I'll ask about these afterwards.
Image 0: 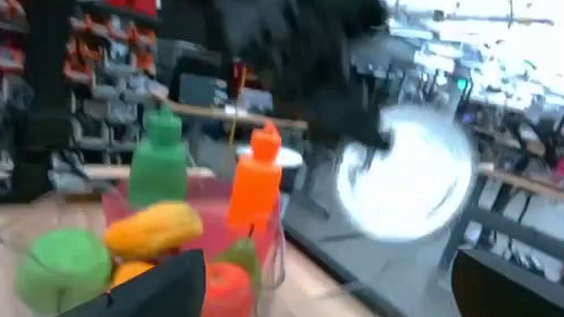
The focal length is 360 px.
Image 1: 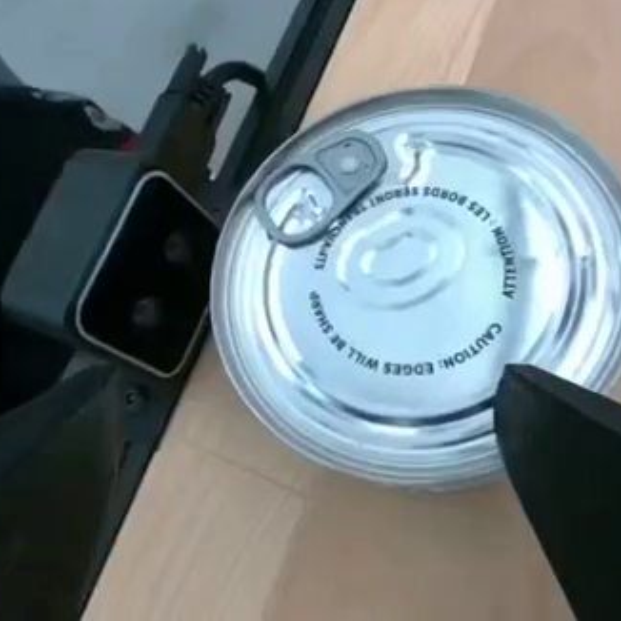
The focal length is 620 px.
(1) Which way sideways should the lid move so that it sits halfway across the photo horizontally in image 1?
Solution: left
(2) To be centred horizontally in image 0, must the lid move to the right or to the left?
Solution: right
